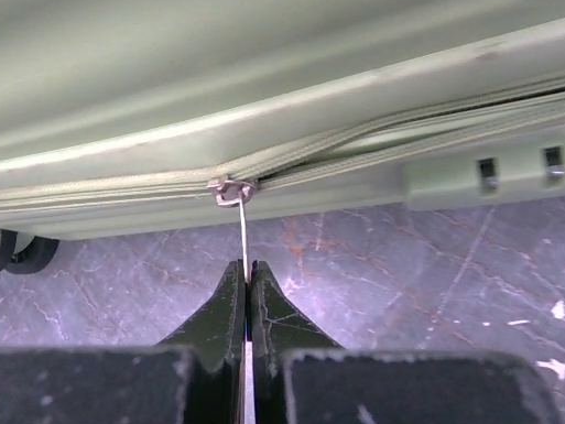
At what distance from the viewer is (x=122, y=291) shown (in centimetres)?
28.4

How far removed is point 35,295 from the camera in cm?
31.1

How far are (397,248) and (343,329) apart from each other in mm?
51

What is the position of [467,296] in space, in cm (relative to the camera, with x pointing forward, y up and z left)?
(21.2, -4.1, -8.9)

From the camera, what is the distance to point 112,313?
0.282 m

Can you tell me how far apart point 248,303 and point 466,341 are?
14.6 cm

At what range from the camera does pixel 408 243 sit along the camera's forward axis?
0.227 m

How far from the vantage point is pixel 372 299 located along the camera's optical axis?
0.226 metres

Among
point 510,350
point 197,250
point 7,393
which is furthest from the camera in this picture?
point 197,250

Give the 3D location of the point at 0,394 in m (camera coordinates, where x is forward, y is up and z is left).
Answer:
(0.031, -0.014, 0.021)

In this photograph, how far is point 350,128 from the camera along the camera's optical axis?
0.101 meters

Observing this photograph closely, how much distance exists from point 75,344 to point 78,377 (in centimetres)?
29.6

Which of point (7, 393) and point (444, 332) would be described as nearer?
point (7, 393)

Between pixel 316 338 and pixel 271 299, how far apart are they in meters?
0.025

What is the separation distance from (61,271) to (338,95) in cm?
28.9

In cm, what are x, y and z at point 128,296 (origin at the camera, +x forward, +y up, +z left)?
(28.1, -5.7, 10.3)

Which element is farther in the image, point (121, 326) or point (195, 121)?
point (121, 326)

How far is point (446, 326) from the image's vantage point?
0.695 ft

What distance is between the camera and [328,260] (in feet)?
0.785

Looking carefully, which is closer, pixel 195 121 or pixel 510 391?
pixel 510 391

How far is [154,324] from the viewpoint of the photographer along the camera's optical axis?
0.269m

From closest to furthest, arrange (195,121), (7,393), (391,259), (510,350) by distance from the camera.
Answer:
(7,393)
(195,121)
(510,350)
(391,259)

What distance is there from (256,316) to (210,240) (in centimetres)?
17.9
